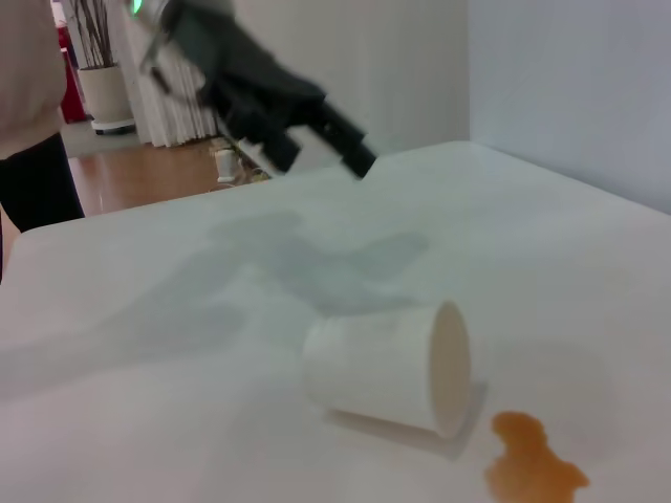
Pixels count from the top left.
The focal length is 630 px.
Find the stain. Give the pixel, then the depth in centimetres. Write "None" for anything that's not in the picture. (524,467), 32.6 centimeters
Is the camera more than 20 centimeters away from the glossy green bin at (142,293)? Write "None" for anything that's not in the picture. None
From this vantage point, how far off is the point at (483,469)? 32.7 centimeters
